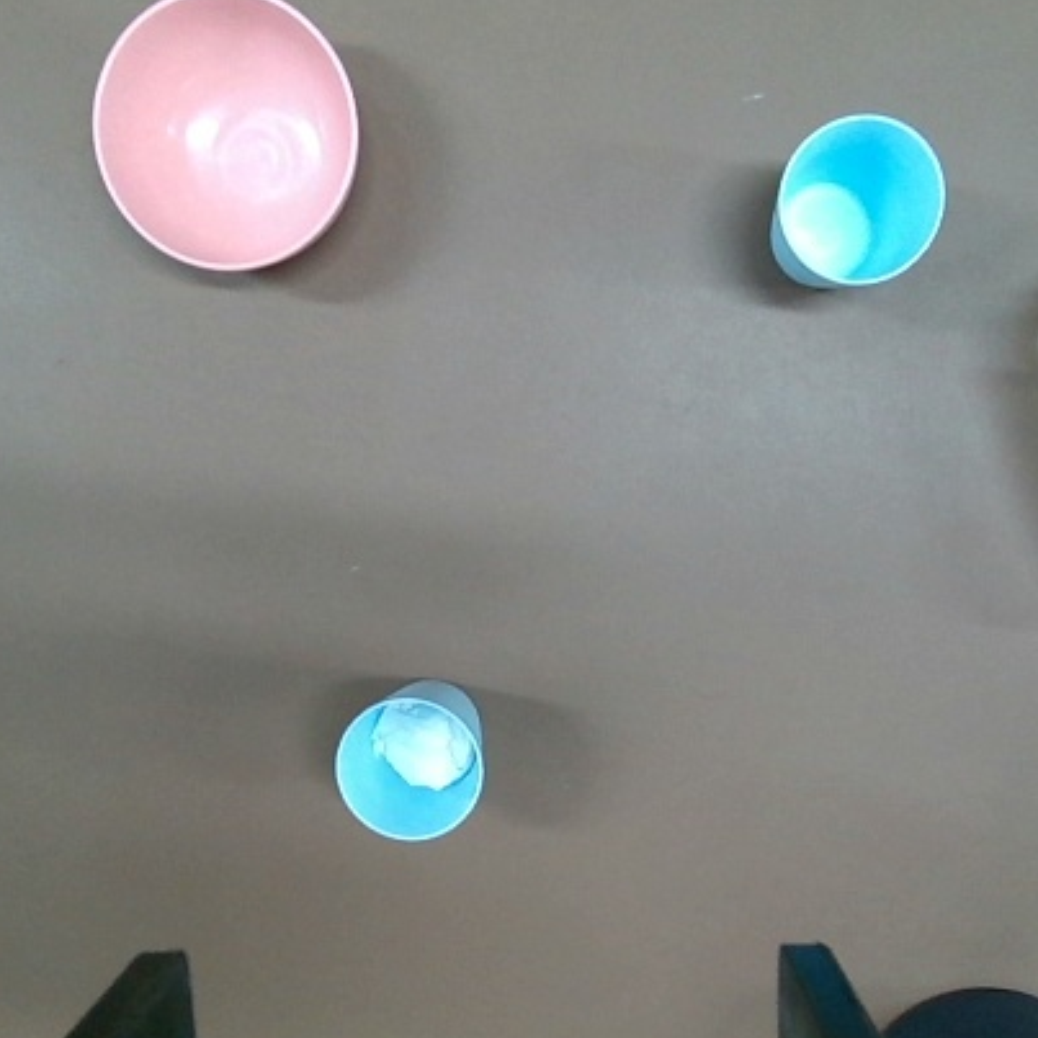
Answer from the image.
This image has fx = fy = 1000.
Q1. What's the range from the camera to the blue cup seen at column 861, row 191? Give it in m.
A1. Estimated at 0.518 m.

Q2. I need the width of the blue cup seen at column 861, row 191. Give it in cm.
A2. Just about 8.2 cm.

